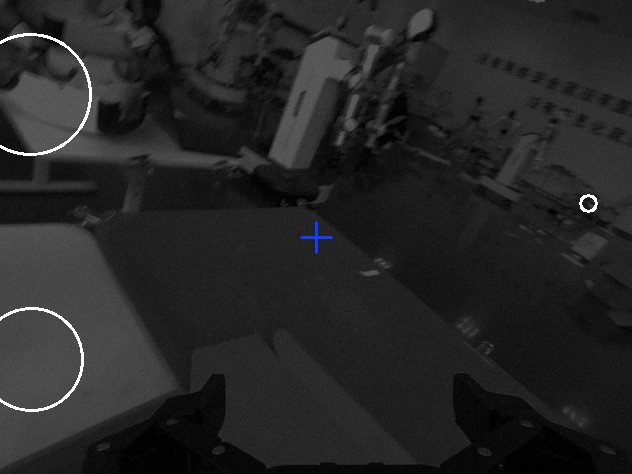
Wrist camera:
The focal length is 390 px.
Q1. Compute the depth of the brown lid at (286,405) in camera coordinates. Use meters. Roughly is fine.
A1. about 0.5m

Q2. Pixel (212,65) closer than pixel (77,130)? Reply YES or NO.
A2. NO

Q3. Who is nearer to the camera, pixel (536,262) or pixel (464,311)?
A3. pixel (464,311)

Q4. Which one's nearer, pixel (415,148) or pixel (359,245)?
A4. pixel (359,245)

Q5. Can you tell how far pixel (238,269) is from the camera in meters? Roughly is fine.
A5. about 0.8m

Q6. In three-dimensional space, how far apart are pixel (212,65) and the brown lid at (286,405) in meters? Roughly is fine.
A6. about 5.5m

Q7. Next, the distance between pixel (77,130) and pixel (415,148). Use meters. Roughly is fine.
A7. about 6.2m

